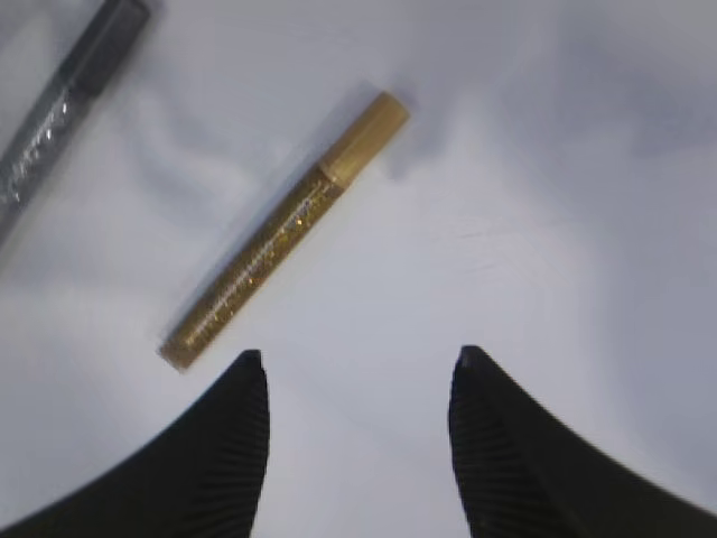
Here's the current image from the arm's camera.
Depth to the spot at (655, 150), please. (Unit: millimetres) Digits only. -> 185
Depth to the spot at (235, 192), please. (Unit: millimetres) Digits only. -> 197
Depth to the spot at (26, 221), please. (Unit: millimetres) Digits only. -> 205
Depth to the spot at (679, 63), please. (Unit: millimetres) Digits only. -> 175
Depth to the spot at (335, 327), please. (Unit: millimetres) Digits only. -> 215
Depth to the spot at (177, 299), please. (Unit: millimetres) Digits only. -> 214
